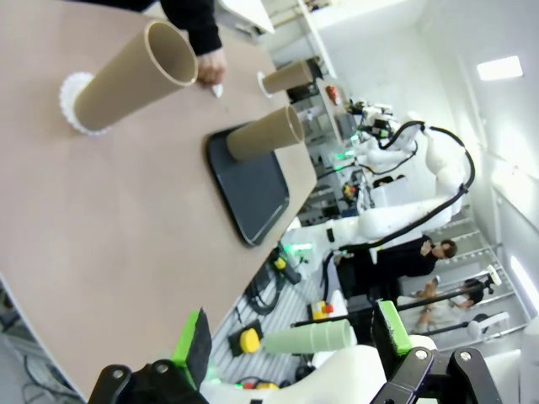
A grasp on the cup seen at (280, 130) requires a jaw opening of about 7 cm.
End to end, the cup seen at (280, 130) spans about 17 cm.
